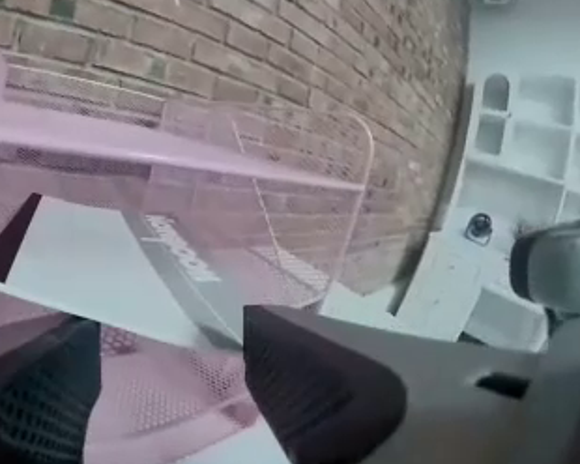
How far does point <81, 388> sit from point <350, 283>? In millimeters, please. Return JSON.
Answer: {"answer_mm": 1391}
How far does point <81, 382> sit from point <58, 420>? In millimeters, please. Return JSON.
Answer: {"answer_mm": 15}
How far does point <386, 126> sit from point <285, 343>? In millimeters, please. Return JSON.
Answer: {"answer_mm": 1174}
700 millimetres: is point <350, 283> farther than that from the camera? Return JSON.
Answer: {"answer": true}
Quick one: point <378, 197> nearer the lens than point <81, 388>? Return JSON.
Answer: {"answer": false}
